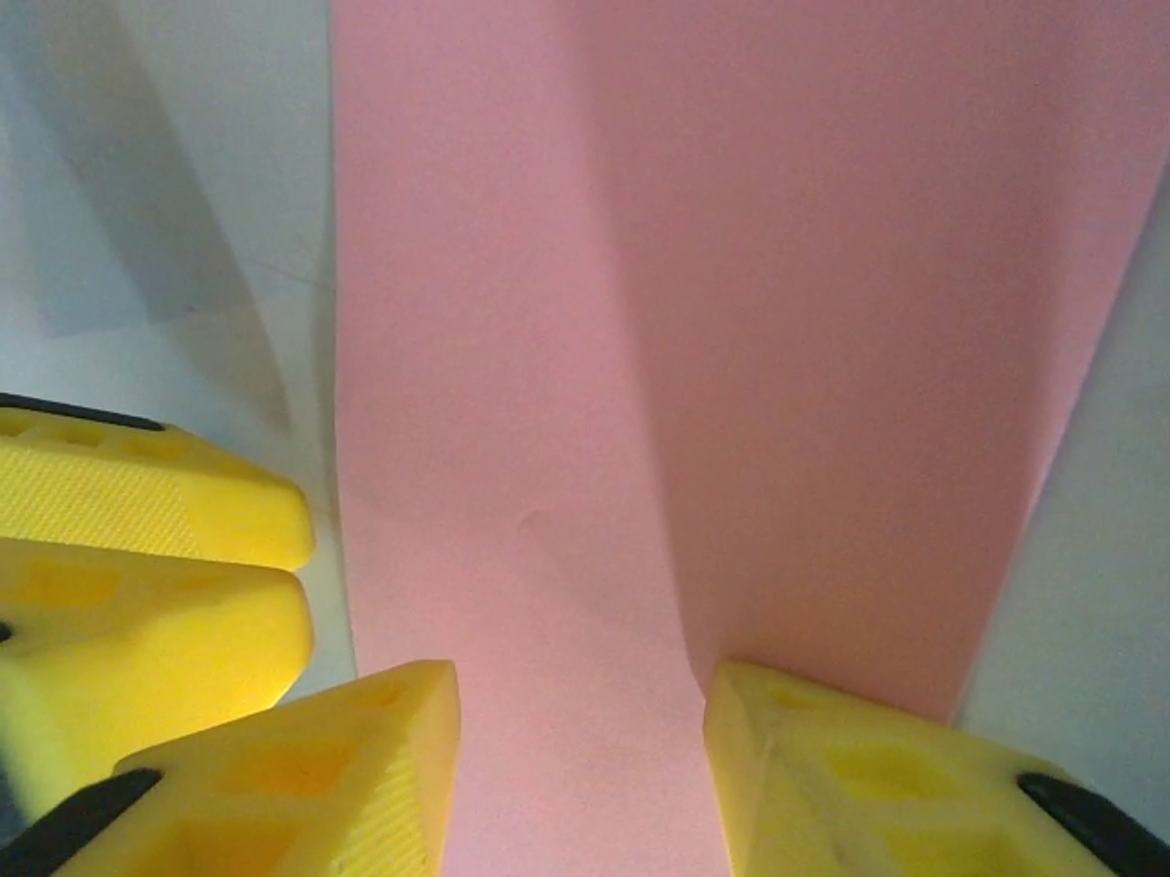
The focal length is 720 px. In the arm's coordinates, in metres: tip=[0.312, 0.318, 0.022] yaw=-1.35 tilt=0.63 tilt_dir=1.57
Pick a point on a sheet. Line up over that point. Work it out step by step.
Sheet: at (549, 329)
Going straight down, the gripper lands at: (629, 660)
Error right in the picture ≈ -0.012 m
Error up in the picture ≈ 0.045 m
Picture right, in the arm's axes = (cos(yaw), sin(yaw)) = (cos(-1.35), sin(-1.35)) = (0.219, -0.976)
Picture up, in the arm's axes = (-sin(yaw), cos(yaw)) = (0.976, 0.219)
Move = error right × picture right + error up × picture up = -0.012 × (0.219, -0.976) + 0.045 × (0.976, 0.219) = (0.041, 0.022) m
Target = tip + move = (0.312, 0.318) + (0.041, 0.022) = (0.353, 0.340) m
Length of the move = √(0.041² + 0.022²) = 0.047 m
Lined up before moving (within 0.02 m)? 0.047 ≥ 0.02, so no
